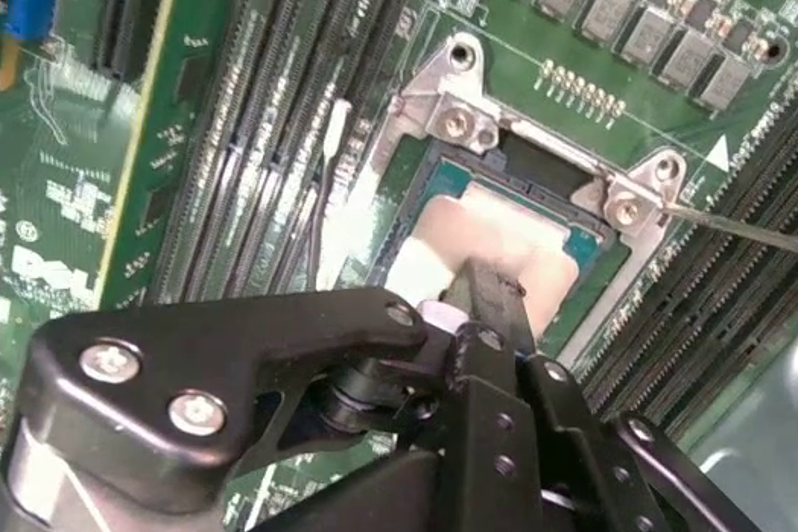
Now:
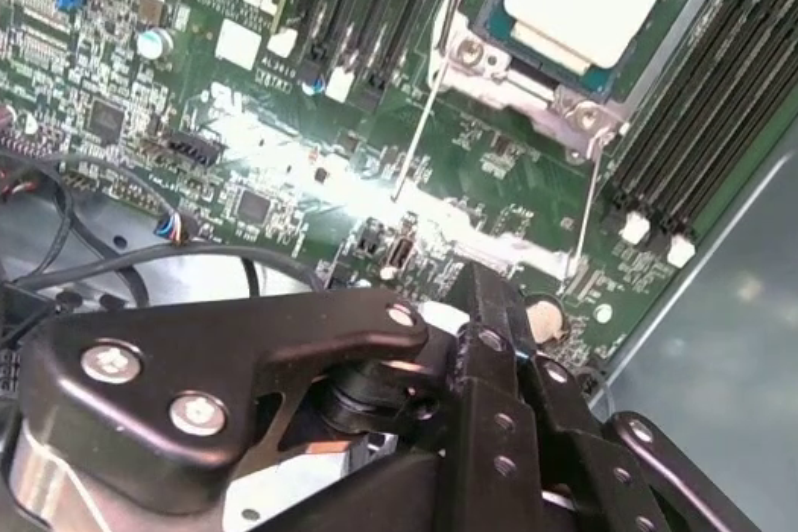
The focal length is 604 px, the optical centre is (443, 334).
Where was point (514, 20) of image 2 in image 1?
hidden
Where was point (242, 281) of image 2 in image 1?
hidden
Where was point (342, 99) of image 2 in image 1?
hidden
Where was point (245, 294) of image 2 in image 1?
out of view
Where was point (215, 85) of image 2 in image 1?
hidden
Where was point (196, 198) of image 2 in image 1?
hidden
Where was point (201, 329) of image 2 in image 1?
on the gripper
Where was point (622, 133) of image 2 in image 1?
hidden
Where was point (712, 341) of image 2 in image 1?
out of view
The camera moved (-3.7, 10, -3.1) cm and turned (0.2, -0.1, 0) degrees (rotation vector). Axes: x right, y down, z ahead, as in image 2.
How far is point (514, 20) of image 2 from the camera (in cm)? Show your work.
Same point in image 1: hidden, so can't triangulate
Depth by eye ≈ 19.5 cm
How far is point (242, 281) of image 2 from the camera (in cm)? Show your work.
Same point in image 1: hidden, so can't triangulate
Depth by eye ≈ 26.6 cm
